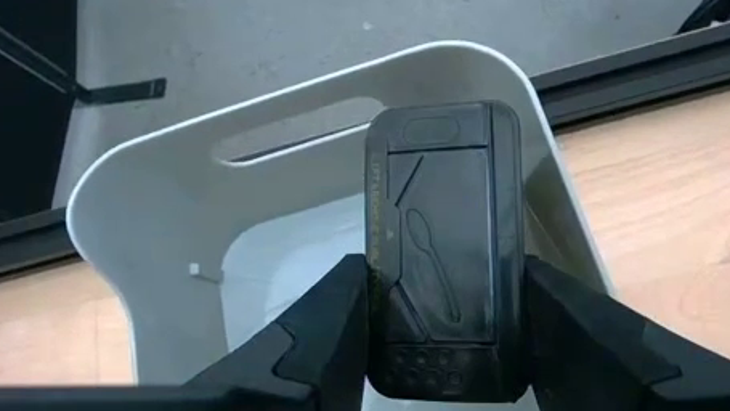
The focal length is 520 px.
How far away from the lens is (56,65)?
1314mm

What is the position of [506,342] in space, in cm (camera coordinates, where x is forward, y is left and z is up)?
(9.2, -2.5, -2.4)

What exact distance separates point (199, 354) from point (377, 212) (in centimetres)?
12.3

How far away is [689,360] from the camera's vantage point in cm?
6.1

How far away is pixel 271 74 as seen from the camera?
4.108ft

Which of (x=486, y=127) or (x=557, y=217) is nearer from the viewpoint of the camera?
(x=486, y=127)

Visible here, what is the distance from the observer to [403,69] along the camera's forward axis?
0.15 m

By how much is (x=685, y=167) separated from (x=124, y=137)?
1.32 m

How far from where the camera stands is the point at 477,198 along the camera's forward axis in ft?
0.32

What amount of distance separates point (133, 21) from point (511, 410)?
151.0cm

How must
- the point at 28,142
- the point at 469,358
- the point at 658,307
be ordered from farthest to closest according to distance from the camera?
the point at 28,142 > the point at 658,307 > the point at 469,358

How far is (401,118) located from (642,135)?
0.462 ft

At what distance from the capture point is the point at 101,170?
6.12 inches

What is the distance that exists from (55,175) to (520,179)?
53.66 inches

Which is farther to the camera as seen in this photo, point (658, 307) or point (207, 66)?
point (207, 66)

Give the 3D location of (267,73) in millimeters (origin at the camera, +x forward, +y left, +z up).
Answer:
(1258, 234, 320)

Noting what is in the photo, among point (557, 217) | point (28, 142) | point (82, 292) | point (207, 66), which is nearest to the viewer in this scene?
point (557, 217)

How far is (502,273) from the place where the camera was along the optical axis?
0.09m

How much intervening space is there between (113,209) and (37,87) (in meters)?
1.30

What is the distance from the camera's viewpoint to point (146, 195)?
0.557 feet

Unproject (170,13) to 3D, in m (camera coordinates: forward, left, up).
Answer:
(1.388, 0.514, 0.510)

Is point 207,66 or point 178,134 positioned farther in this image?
point 207,66

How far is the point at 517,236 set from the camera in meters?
0.10
